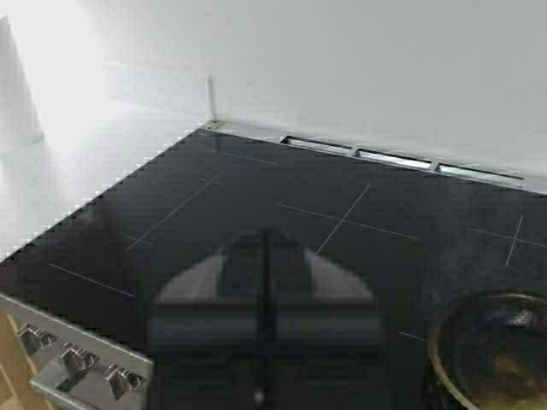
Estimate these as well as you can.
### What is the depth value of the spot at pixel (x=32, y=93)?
The spot at pixel (x=32, y=93) appears at a camera distance of 106.6 centimeters.

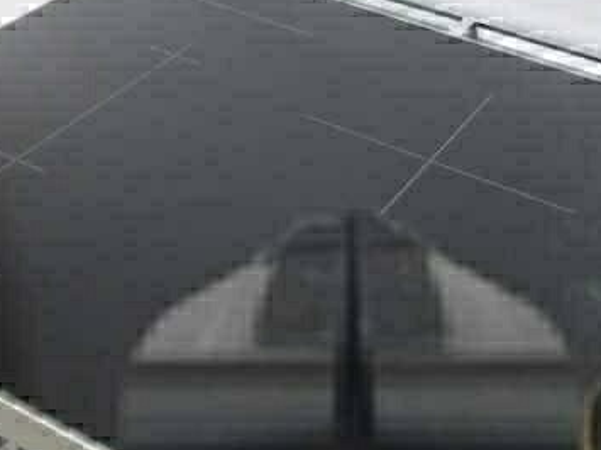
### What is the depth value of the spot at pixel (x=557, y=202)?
The spot at pixel (x=557, y=202) appears at a camera distance of 77.8 centimeters.

